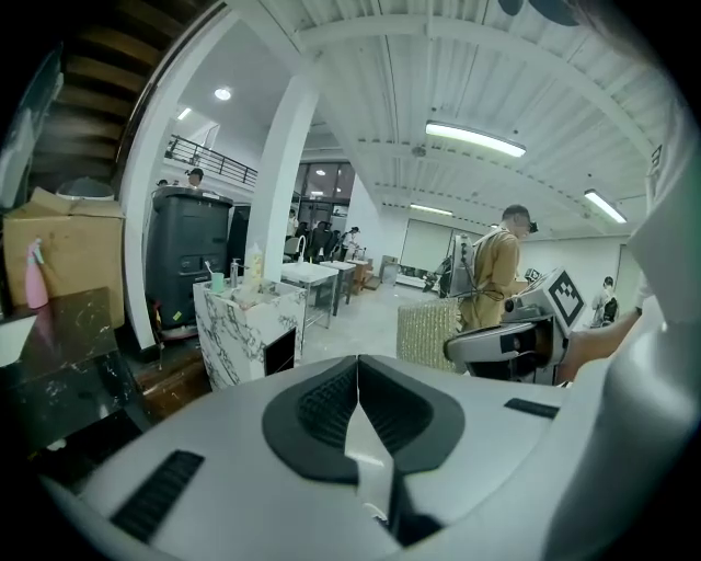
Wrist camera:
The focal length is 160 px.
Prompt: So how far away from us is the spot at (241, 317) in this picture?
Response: 590 mm.

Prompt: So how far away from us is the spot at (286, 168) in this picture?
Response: 1109 mm.

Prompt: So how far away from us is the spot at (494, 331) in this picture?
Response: 148 mm.

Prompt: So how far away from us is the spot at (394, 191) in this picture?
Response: 4369 mm.

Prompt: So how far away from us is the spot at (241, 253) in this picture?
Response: 1404 mm.

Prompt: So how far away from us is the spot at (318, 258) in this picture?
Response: 3357 mm.

